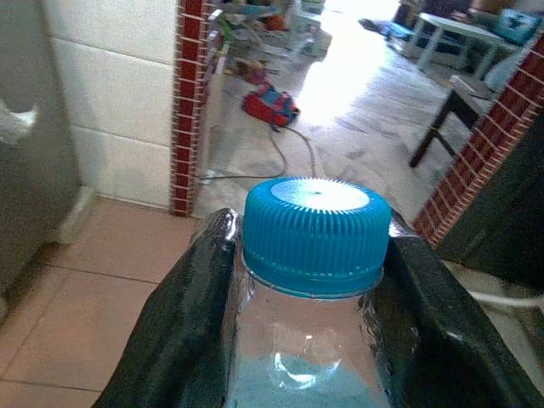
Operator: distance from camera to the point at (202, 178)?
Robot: 122.8 centimetres
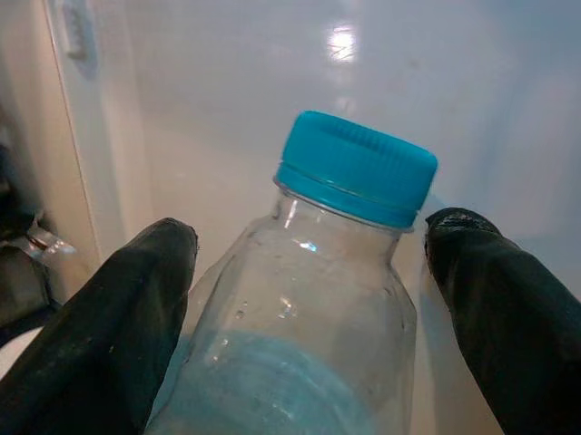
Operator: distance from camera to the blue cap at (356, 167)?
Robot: 7.4 centimetres
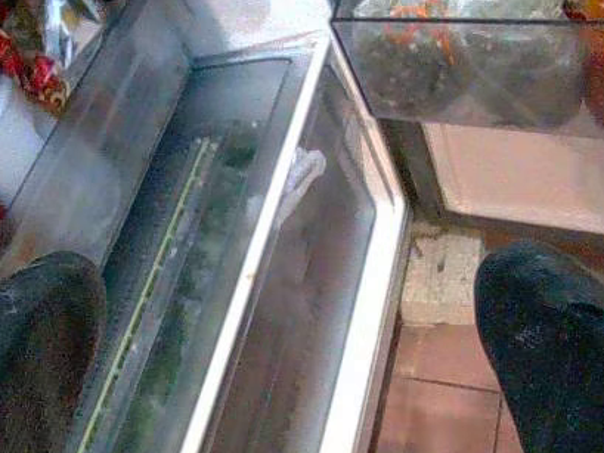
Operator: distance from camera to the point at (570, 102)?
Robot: 34.8 centimetres
